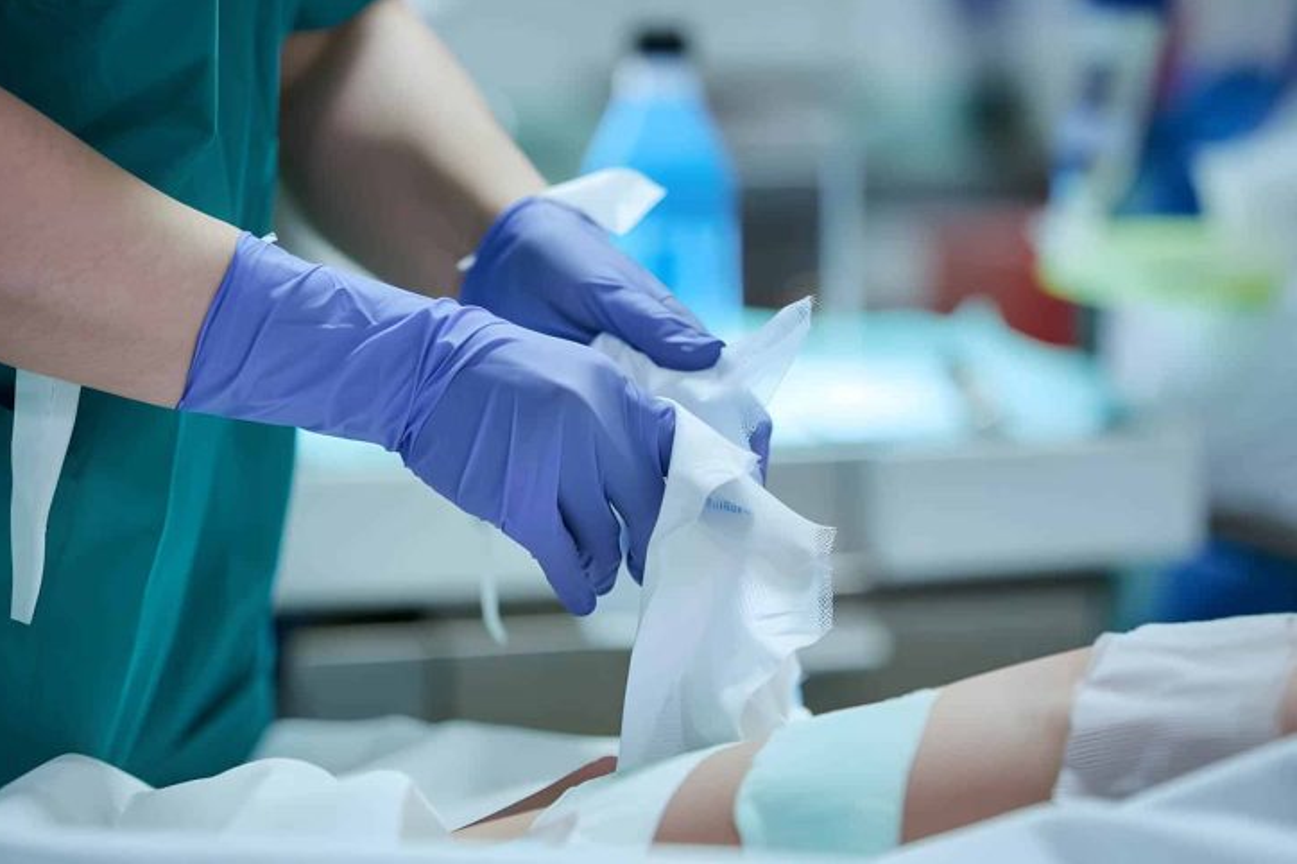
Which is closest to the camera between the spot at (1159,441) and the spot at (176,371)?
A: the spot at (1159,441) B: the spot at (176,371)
B
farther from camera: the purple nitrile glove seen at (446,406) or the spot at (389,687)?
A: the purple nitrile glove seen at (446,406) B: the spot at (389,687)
B
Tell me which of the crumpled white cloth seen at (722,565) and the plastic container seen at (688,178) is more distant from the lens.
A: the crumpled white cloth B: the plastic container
B
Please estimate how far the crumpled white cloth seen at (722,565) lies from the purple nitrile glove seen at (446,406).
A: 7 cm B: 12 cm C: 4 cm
B
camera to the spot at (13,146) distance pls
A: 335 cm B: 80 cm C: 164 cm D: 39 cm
B
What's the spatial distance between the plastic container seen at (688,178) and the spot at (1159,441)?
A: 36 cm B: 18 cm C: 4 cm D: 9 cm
A
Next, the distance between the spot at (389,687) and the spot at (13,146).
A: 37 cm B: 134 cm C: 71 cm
C
